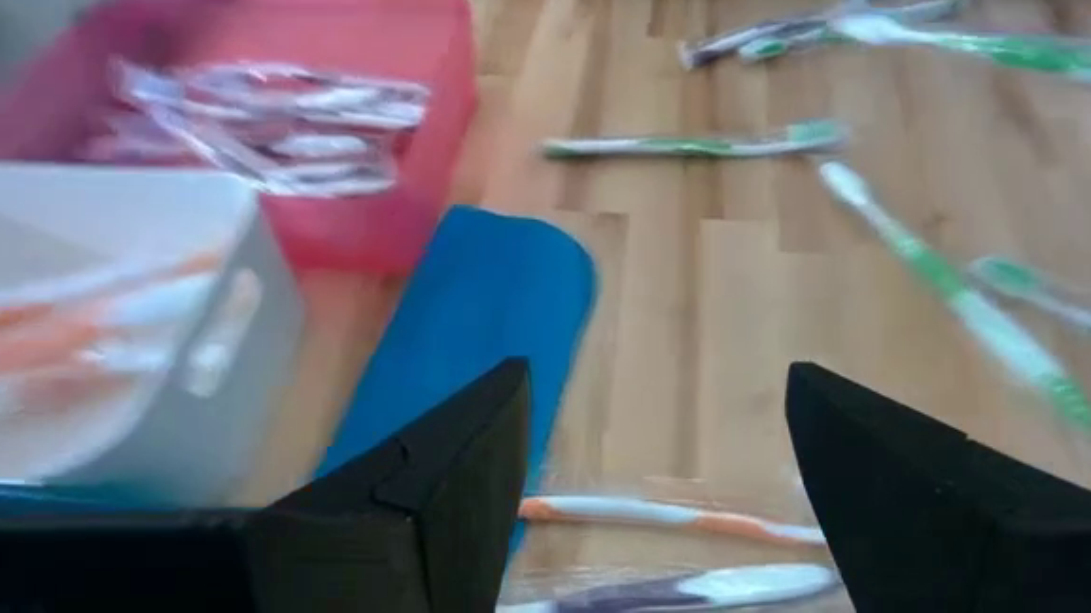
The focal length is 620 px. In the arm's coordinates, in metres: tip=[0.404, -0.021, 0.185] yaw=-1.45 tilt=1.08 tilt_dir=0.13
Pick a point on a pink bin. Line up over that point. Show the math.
Pink bin: pixel (369, 33)
Spot straight below the gripper: below the picture
Gap right in the picture ≈ -0.172 m
Gap up in the picture ≈ 0.340 m
Picture right, in the arm's axes = (cos(yaw), sin(yaw)) = (cos(-1.45), sin(-1.45)) = (0.121, -0.993)
Picture up, in the arm's axes = (-sin(yaw), cos(yaw)) = (0.993, 0.121)
Move = gap right × picture right + gap up × picture up = -0.172 × (0.121, -0.993) + 0.340 × (0.993, 0.121) = (0.317, 0.212) m
New position = tip + move = (0.404, -0.021) + (0.317, 0.212) = (0.721, 0.191) m
Length of the move = √(0.317² + 0.212²) = 0.381 m
Lined up already (within 0.02 m)? 0.381 ≥ 0.02, so no
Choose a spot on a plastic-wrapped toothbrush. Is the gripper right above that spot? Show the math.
Plastic-wrapped toothbrush: pixel (819, 133)
Spot straight below the gripper: below the picture
Gap right in the picture ≈ 0.122 m
Gap up in the picture ≈ 0.266 m
Picture right, in the arm's axes = (cos(yaw), sin(yaw)) = (cos(-1.45), sin(-1.45)) = (0.121, -0.993)
Picture up, in the arm's axes = (-sin(yaw), cos(yaw)) = (0.993, 0.121)
Move = gap right × picture right + gap up × picture up = 0.122 × (0.121, -0.993) + 0.266 × (0.993, 0.121) = (0.279, -0.089) m
New position = tip + move = (0.404, -0.021) + (0.279, -0.089) = (0.683, -0.110) m
Length of the move = √(0.279² + (-0.089)²) = 0.293 m
Lined up (within 0.02 m)? 0.293 ≥ 0.02, so no
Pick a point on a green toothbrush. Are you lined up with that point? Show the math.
Green toothbrush: pixel (997, 330)
Spot straight below the gripper: below the picture
Gap right in the picture ≈ 0.181 m
Gap up in the picture ≈ 0.123 m
Picture right, in the arm's axes = (cos(yaw), sin(yaw)) = (cos(-1.45), sin(-1.45)) = (0.121, -0.993)
Picture up, in the arm's axes = (-sin(yaw), cos(yaw)) = (0.993, 0.121)
Move = gap right × picture right + gap up × picture up = 0.181 × (0.121, -0.993) + 0.123 × (0.993, 0.121) = (0.144, -0.165) m
New position = tip + move = (0.404, -0.021) + (0.144, -0.165) = (0.548, -0.186) m
Length of the move = √(0.144² + (-0.165)²) = 0.219 m
Lined up (within 0.02 m)? 0.219 ≥ 0.02, so no
